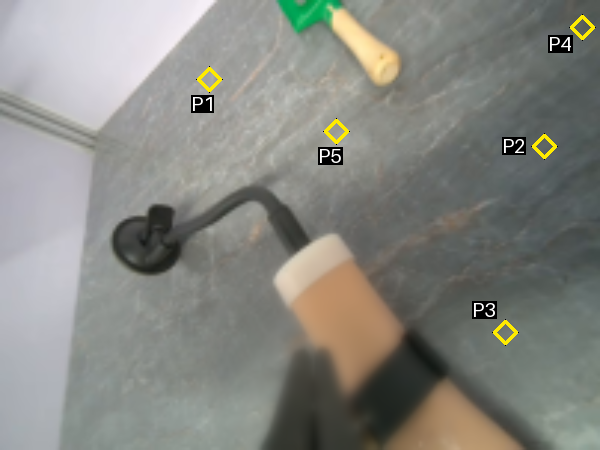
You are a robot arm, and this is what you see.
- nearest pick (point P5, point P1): Point P5.
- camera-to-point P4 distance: 13.9 centimeters.
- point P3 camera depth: 13.4 centimeters.
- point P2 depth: 13.8 centimeters.
